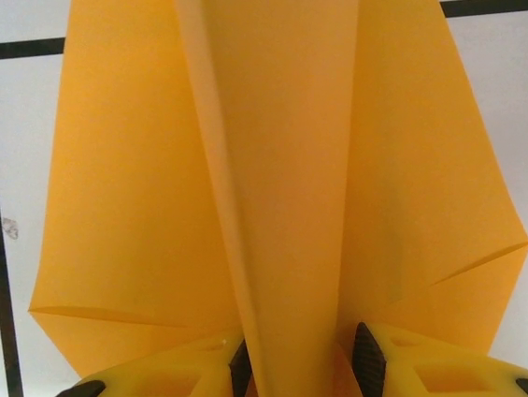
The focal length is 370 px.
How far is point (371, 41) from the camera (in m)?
0.082
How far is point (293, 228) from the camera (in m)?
0.069
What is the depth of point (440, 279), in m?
0.087
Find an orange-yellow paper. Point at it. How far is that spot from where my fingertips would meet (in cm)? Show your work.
Where the fingertips would meet: pixel (306, 342), depth ≈ 9.3 cm
Orange-yellow paper: pixel (275, 167), depth ≈ 6.6 cm
Ahead = object depth − fingertip depth = 6.6 − 9.3 = -2.7 cm
Right of the fingertips ≈ -0.6 cm
Down from the fingertips ≈ -4.1 cm
Straight-line distance = √(ahead² + right² + down²) = √((-2.7)² + (-0.6)² + (-4.1)²) = 4.9 cm
